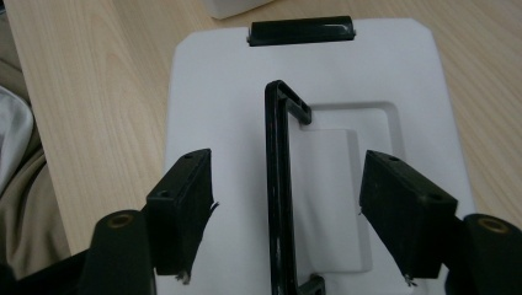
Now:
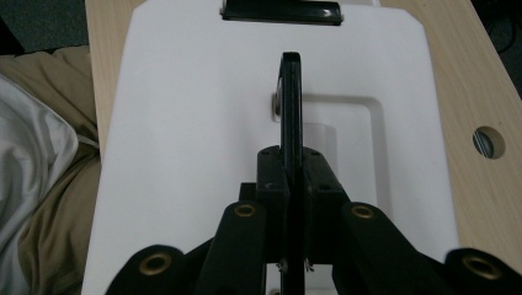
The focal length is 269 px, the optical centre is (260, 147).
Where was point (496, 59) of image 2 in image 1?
out of view
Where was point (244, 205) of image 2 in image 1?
on the gripper
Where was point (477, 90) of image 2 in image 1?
out of view
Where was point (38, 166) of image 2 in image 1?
out of view
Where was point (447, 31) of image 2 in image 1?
out of view
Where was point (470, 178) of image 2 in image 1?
out of view
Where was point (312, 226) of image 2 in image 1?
on the gripper
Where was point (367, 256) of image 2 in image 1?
on the gripper
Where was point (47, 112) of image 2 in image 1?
out of view
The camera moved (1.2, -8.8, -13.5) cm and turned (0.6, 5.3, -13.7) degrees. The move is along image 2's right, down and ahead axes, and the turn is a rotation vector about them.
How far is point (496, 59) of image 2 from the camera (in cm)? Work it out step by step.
In image 1: out of view, so can't triangulate
Estimated depth ≈ 42.7 cm
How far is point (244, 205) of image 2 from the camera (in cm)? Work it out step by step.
In image 1: it moves with the camera, so can't triangulate
Estimated depth ≈ 7.4 cm
